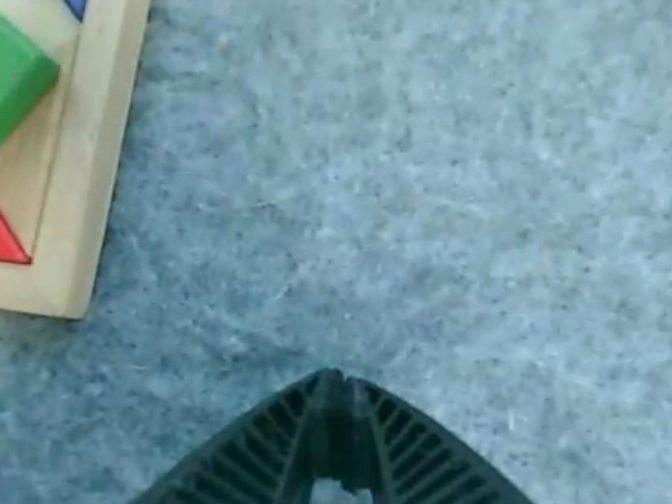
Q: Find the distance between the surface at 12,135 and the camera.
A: 0.148 m
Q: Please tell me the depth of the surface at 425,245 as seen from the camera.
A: 0.138 m
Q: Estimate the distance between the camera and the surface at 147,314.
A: 0.146 m
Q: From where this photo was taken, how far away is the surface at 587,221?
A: 0.132 m
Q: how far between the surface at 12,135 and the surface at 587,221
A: 0.120 m
